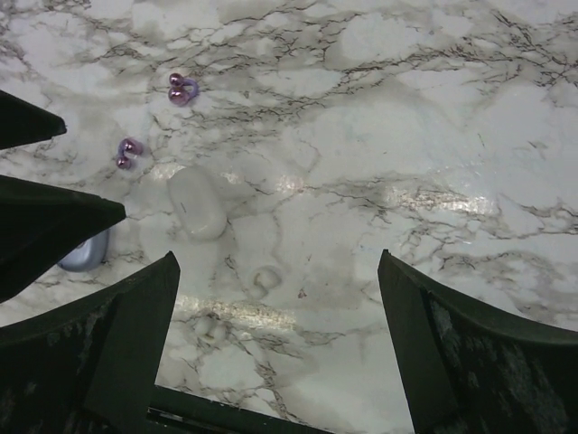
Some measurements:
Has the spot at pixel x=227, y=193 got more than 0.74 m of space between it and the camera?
No.
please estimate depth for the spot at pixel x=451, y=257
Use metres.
0.281 m.
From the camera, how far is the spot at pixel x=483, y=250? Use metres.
0.277 m.
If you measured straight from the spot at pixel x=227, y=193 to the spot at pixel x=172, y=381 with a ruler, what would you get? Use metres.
0.177 m.
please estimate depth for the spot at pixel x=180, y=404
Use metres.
0.320 m.
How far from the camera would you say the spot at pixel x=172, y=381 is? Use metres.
0.320 m.
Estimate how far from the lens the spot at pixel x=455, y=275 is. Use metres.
0.280 m.
